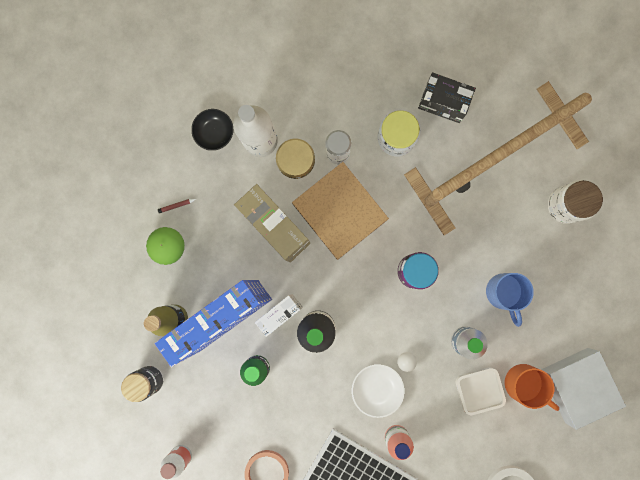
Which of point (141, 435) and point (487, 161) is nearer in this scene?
point (487, 161)

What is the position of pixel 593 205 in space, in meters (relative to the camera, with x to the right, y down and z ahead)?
(0.554, -0.070, 1.687)

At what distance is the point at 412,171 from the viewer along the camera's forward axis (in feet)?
5.97

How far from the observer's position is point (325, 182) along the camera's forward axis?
1772 mm

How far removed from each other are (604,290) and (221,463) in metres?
0.91

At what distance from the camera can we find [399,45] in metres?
1.84

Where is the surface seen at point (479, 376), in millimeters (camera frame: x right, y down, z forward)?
(346, 296, 1805)

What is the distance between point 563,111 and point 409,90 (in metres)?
0.35

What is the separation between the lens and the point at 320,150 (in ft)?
6.03

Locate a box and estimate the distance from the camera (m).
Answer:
(272, 223), 1.610 m

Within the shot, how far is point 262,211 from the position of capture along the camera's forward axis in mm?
1611

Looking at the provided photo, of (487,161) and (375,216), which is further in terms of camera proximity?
(375,216)

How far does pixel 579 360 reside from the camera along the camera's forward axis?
172.3cm

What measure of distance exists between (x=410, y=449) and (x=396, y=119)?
0.68 m

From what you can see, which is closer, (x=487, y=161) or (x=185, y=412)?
(x=487, y=161)

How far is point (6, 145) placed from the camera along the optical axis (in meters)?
1.85

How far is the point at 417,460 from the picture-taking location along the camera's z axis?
5.909ft

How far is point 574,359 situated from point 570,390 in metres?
0.07
